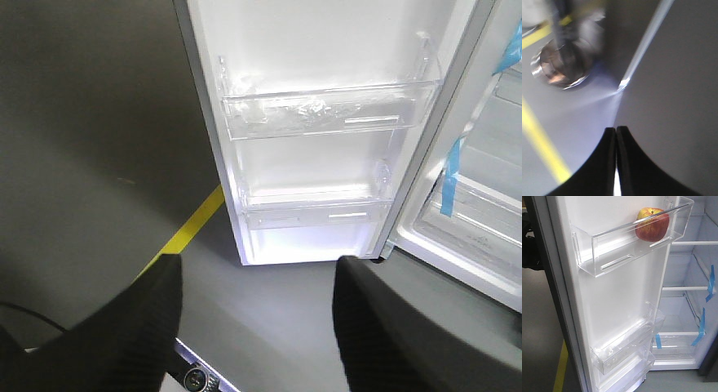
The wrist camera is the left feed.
> Is it more than 1 meter from the camera to pixel (148, 110)?
yep
> How far is pixel (69, 276) from me, looking through this camera (m)?
roughly 1.193 meters
> Could you estimate how far the grey floor at pixel (278, 315) is from the camera (m)?
roughly 1.117 meters
> Looking at this photo, what's the depth of the open door at pixel (318, 162) (m)?
roughly 0.772 meters
